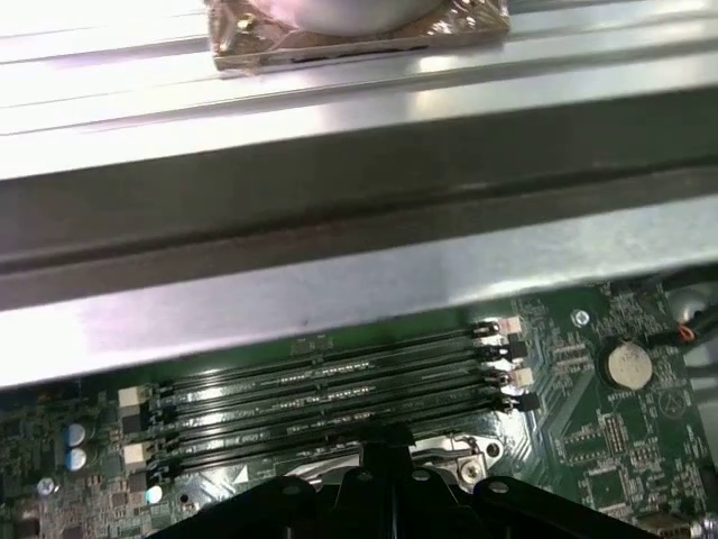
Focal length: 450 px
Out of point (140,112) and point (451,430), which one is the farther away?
point (140,112)

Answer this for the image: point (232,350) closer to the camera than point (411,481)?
no

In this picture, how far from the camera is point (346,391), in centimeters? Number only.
18.5

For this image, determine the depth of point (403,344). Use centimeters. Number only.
19.0

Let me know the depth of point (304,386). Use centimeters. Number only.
18.5

